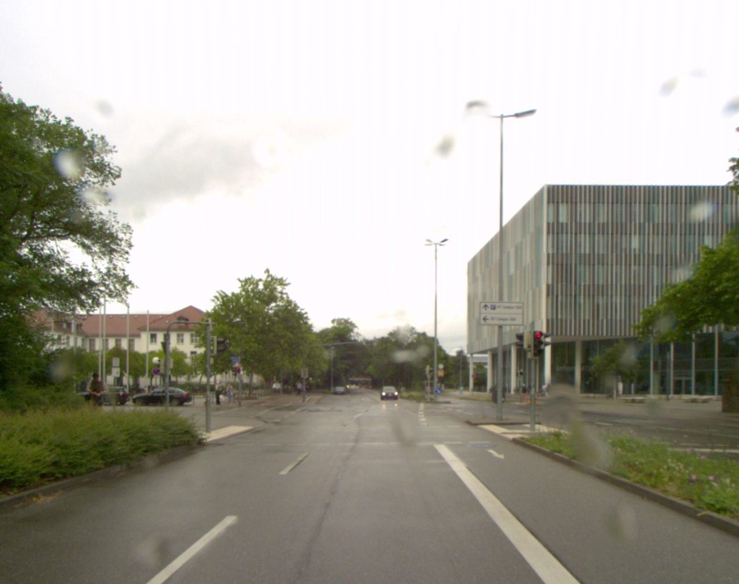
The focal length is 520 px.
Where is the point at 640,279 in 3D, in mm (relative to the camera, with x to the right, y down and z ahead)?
(35393, -1093, 71880)

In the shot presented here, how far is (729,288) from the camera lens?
2398 cm

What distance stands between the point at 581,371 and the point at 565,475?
74111 millimetres

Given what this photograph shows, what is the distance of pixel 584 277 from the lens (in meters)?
71.7

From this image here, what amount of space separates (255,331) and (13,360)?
96.6 feet

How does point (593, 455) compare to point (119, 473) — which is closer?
point (119, 473)

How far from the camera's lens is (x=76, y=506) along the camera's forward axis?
678 cm

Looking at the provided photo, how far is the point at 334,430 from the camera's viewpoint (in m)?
18.8

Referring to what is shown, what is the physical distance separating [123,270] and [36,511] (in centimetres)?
2318

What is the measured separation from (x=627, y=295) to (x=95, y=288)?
65.7 m

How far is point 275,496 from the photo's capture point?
737 centimetres

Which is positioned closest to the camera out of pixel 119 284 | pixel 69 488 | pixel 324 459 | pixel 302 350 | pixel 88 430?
pixel 69 488

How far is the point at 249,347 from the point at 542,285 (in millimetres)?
43754

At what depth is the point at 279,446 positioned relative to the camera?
45.9 ft

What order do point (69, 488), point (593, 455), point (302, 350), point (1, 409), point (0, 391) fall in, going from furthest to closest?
point (302, 350) → point (0, 391) → point (1, 409) → point (593, 455) → point (69, 488)

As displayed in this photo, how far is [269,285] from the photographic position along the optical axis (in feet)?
171

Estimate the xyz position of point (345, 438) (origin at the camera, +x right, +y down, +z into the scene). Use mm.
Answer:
(-773, 4644, 15971)

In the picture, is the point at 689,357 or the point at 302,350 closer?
the point at 302,350

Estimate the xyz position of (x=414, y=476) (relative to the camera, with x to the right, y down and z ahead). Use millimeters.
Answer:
(827, 3356, 9128)

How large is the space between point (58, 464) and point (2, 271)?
14.5 metres

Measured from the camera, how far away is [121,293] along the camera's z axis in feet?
95.7

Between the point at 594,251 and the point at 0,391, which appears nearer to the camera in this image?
the point at 0,391

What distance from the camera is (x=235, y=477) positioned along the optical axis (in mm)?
9063
